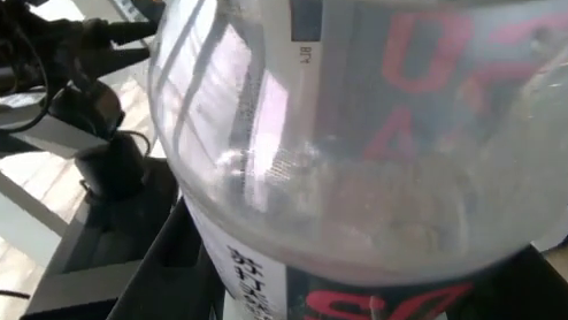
Of the surface at x=8, y=8 and the surface at x=108, y=205, the one in front from the camera's view is the surface at x=8, y=8.
Seen from the camera, the surface at x=66, y=83 lies at a depth of 42.6 cm.
In camera coordinates, the surface at x=38, y=78 has a depth of 41.7 cm.
A straight line from the surface at x=89, y=309 to the surface at x=8, y=8 would be 31.4 cm long.
The z-distance from the camera to the surface at x=87, y=304 is 38.8 cm.
Comparing how far the surface at x=89, y=309 and the surface at x=91, y=231 are from the camera, the nearer is the surface at x=89, y=309.
The distance separating the surface at x=38, y=78 and the surface at x=66, y=83 is roughly 2.7 cm.
